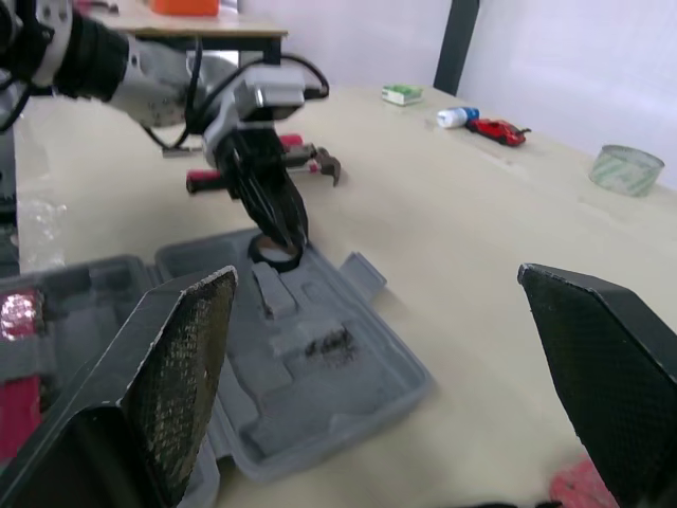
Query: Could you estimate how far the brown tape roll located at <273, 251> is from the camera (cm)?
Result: 33.2 centimeters
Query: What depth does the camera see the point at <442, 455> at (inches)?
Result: 8.8 inches
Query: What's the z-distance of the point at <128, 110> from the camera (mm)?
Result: 348 millimeters
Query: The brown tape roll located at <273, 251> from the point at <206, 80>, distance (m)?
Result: 0.154 meters
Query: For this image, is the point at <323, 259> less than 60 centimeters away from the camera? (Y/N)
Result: Y
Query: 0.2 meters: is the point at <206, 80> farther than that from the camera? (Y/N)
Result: Y
